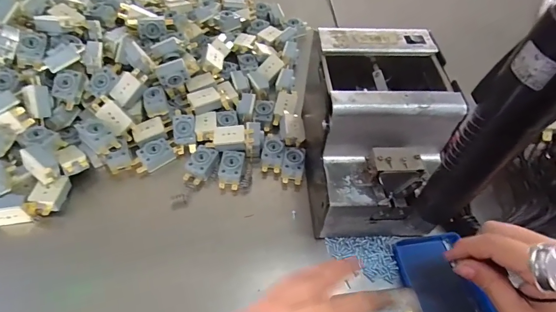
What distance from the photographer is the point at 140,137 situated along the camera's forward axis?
426 millimetres

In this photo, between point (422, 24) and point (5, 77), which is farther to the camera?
point (422, 24)

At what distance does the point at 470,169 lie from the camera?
243mm

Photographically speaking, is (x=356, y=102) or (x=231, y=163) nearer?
(x=356, y=102)

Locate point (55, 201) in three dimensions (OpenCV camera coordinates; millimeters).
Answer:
(-239, 48, 372)

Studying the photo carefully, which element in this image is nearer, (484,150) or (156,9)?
(484,150)

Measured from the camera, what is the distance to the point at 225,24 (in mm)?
542

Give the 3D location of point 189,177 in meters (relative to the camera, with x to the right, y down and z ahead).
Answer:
(-0.105, 0.026, 0.412)

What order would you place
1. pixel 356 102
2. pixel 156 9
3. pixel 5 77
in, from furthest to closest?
pixel 156 9
pixel 5 77
pixel 356 102

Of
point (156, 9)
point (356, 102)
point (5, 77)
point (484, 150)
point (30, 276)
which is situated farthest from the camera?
point (156, 9)

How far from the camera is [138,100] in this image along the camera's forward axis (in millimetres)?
442

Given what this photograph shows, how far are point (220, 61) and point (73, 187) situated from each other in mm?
247

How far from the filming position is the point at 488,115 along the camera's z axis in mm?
207

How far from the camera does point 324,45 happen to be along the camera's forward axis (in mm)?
349

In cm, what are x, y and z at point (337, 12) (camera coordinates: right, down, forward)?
(12.0, -29.1, 70.1)

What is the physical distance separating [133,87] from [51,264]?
218 millimetres

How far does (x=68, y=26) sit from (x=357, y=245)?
44.6 centimetres

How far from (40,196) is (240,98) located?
258 millimetres

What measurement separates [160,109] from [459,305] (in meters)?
0.40

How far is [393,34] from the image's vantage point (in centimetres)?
36.4

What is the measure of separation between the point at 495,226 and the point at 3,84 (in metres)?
0.54

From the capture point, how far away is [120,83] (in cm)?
43.5

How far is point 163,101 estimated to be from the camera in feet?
1.44
